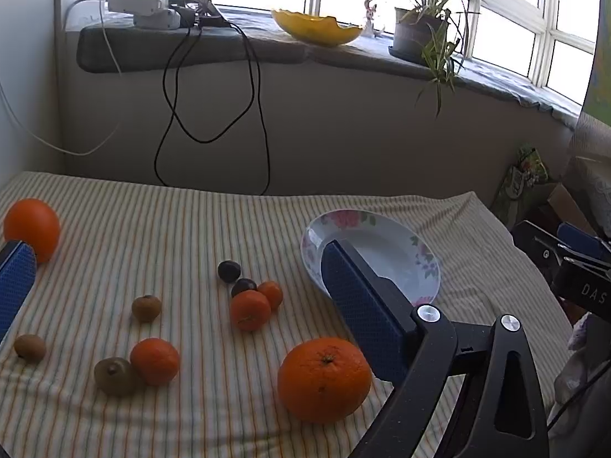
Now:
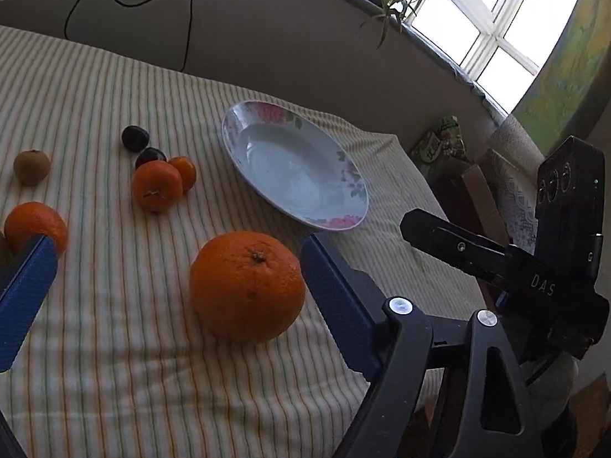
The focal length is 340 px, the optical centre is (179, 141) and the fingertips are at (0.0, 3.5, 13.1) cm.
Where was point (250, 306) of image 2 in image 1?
[321, 398]
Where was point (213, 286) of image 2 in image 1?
[292, 386]
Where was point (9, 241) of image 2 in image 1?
[135, 367]
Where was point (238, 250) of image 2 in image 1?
[312, 355]
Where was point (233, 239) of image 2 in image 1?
[309, 347]
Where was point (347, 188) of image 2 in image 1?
[421, 271]
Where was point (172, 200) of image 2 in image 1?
[263, 320]
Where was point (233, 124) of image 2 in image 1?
[310, 243]
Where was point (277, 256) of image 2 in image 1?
[343, 356]
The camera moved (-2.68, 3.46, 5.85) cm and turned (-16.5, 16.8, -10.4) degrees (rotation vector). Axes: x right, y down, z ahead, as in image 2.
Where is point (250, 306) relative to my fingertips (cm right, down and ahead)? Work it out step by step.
Match in image 1: (321, 398)
Lens distortion: too large to triangulate
Depth by eye ≈ 15.5 cm
Right of the camera ≈ 3.6 cm
Down from the camera ≈ 8.3 cm
From the fingertips = (right, down, depth) - fingertips = (3.6, 8.3, 15.5) - (0.0, 3.5, 13.1) = (3.6, 4.8, 2.4) cm
Between the fingers? no
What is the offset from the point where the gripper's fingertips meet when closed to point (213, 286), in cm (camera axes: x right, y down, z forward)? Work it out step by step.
Match in image 1: (292, 386)
Lens distortion: too large to triangulate
Depth by eye ≈ 16.6 cm
Right of the camera ≈ 1.8 cm
Down from the camera ≈ 7.6 cm
From the fingertips = (right, down, depth) - fingertips = (1.8, 7.6, 16.6) - (0.0, 3.5, 13.1) = (1.8, 4.1, 3.5) cm
Between the fingers? no
